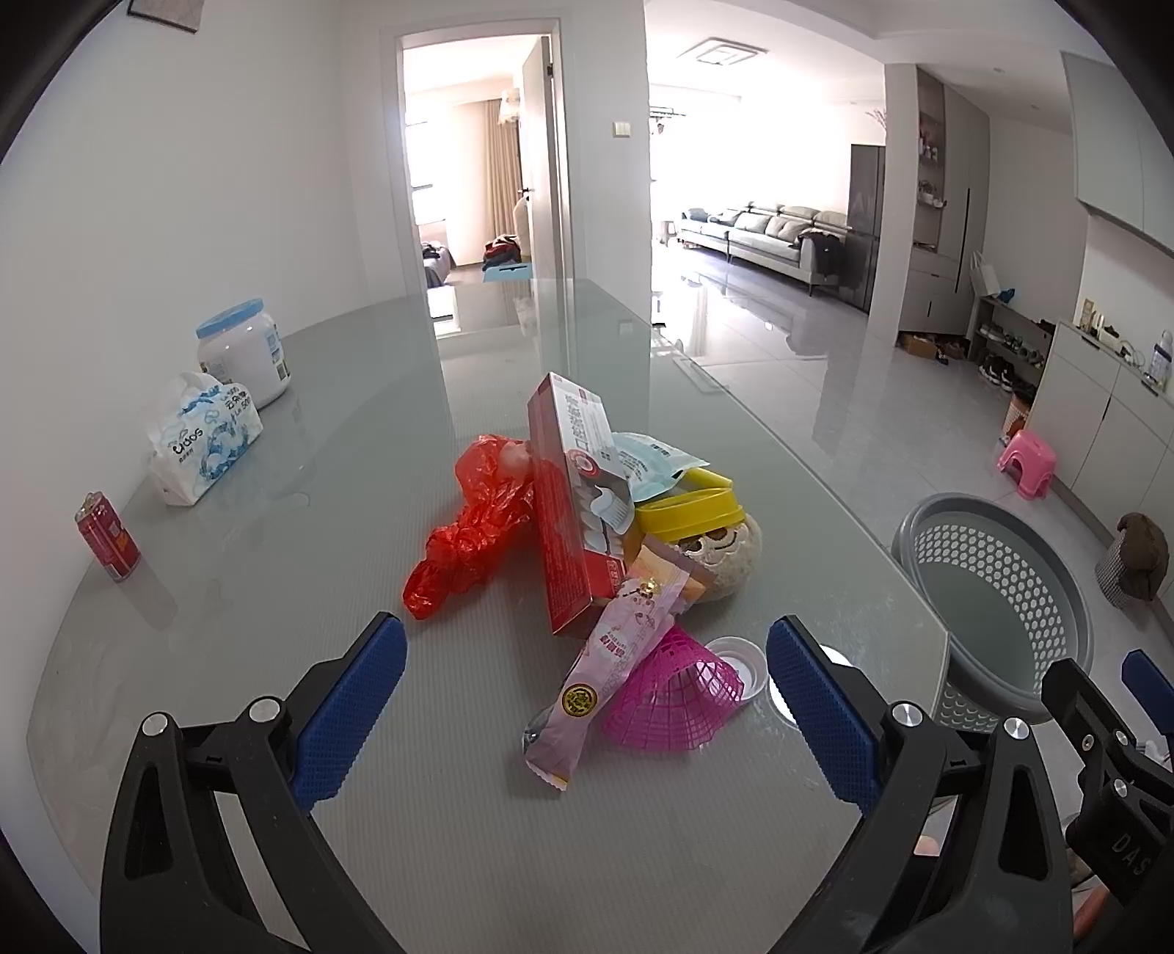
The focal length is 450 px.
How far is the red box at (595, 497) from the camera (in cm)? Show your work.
Physical size ≈ 6.1 cm
Endpoints: (536, 504), (630, 493)
Apparent size = √((630 - 536)² + (504 - 493)²) = 95 px
Distance from the camera = focal length · physical size / apparent size = 450 · 6.1 / 95 = 28.9 cm
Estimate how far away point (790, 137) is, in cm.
370.0
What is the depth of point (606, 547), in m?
0.24
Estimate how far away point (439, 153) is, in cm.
432.3
